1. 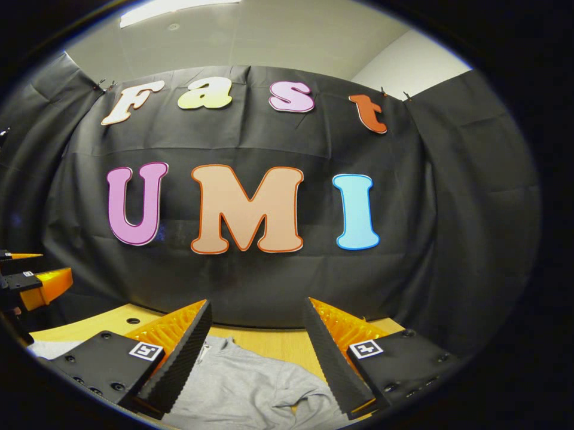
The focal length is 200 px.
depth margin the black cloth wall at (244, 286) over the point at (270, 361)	0.219 m
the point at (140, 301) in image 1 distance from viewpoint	0.511 m
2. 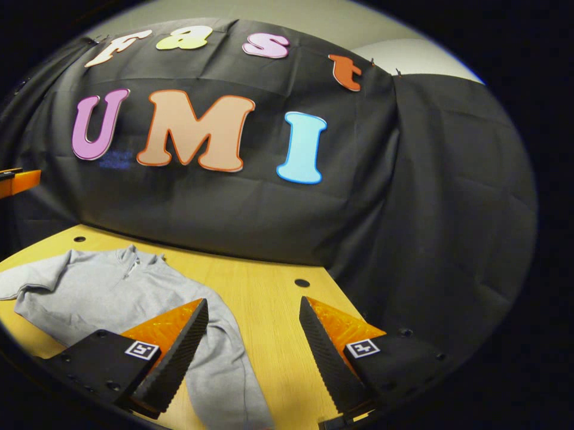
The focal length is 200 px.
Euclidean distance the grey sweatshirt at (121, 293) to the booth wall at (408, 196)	1.027 m
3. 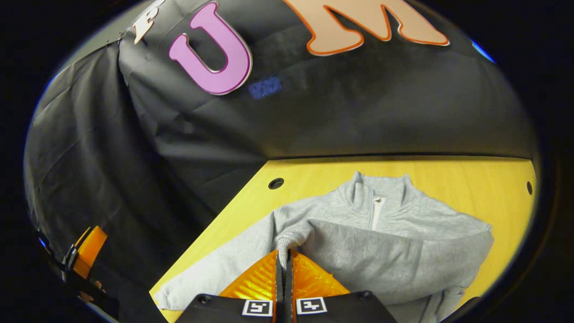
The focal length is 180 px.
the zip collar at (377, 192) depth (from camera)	0.330 m
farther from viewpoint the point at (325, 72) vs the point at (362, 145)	the point at (362, 145)
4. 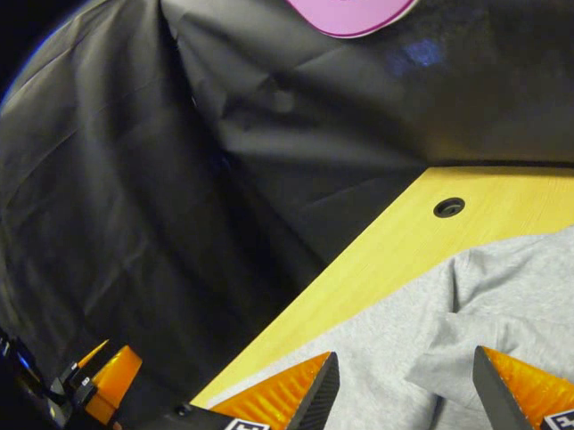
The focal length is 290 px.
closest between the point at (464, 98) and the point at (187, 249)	the point at (464, 98)
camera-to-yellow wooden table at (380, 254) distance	0.412 m
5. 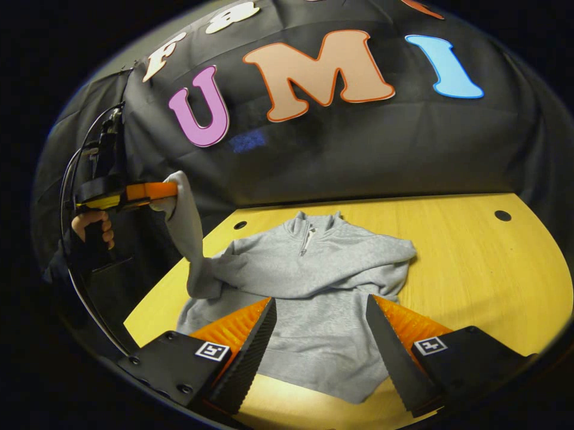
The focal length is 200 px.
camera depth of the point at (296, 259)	0.411 m
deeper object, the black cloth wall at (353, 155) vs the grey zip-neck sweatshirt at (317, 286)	the black cloth wall
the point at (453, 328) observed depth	0.147 m
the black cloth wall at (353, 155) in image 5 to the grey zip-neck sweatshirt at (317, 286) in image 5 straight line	0.399 m
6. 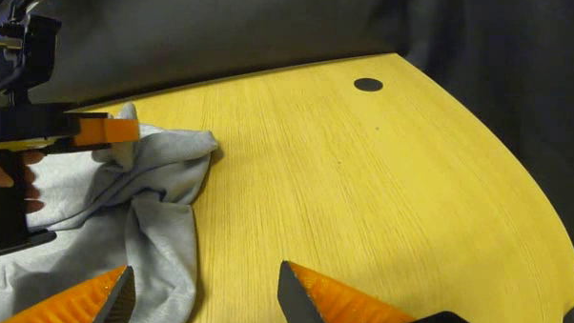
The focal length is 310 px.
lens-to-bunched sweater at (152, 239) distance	0.286 m
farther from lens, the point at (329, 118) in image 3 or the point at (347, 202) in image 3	the point at (329, 118) in image 3
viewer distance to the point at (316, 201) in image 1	0.650 m
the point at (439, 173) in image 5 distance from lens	0.405 m
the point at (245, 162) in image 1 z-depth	0.617 m
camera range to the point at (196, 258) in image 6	0.296 m
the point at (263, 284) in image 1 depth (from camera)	0.578 m
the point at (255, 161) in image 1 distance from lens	0.623 m
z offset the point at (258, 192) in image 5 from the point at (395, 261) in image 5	0.418 m
